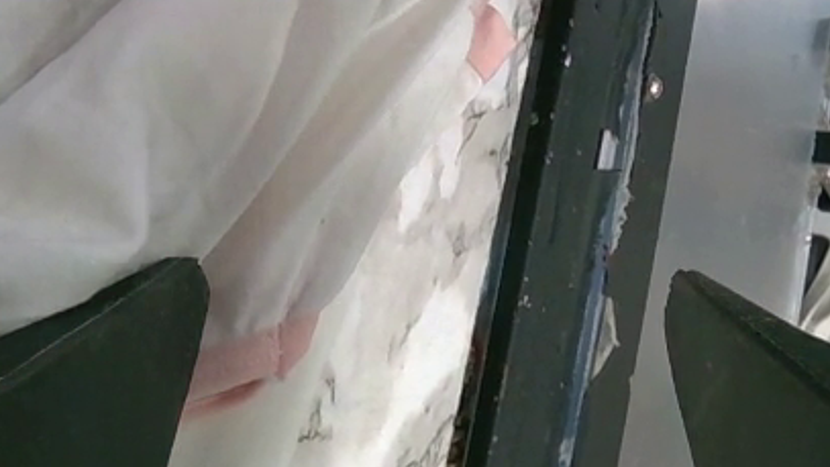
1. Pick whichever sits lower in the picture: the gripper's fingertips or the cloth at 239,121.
the gripper's fingertips
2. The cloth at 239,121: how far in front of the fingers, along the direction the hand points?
0.019 meters
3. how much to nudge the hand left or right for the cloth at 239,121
left: 0.033 meters
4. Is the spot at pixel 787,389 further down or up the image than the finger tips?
down
